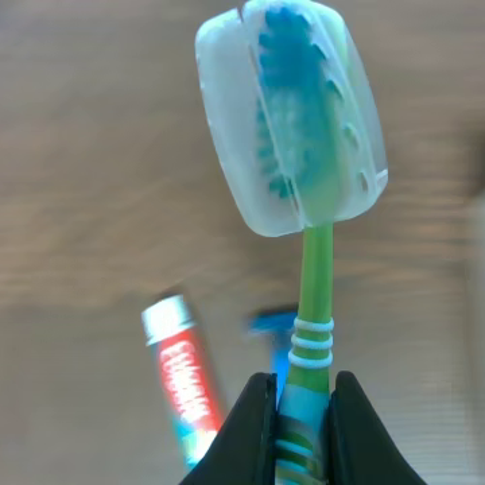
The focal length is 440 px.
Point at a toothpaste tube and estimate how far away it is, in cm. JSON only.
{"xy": [170, 324], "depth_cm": 27.5}
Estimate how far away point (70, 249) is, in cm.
30.7
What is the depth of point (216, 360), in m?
0.288
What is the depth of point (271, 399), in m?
0.080
